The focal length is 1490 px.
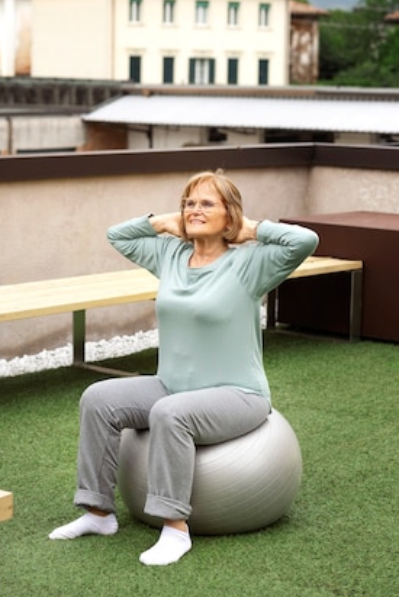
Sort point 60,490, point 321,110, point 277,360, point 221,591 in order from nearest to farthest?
1. point 221,591
2. point 60,490
3. point 277,360
4. point 321,110

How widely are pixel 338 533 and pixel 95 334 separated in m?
4.64

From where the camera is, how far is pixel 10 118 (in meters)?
33.6

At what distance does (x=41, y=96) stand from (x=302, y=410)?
37.7 meters

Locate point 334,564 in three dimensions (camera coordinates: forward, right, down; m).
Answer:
(5.00, 0.46, 0.90)

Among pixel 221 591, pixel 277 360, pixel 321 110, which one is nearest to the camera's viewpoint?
pixel 221 591

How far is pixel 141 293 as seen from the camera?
803cm

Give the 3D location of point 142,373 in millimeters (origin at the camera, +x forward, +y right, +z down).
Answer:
(8650, -329, 435)

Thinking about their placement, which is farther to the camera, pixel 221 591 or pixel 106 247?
pixel 106 247

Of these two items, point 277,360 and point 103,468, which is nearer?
point 103,468

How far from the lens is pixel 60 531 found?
5242 millimetres

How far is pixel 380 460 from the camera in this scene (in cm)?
647

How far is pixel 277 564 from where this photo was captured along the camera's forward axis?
498cm

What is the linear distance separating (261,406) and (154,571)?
29.2 inches

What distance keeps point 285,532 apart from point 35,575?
101 cm

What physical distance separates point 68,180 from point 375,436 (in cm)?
335

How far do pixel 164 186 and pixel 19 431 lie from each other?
11.8 feet

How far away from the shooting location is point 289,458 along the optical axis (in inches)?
208

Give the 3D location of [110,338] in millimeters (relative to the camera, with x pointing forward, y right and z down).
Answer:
(9872, -587, 265)

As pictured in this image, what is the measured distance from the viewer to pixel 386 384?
8.18 metres

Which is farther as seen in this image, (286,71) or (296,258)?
(286,71)

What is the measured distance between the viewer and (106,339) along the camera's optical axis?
9.84m

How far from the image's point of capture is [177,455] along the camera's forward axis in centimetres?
498
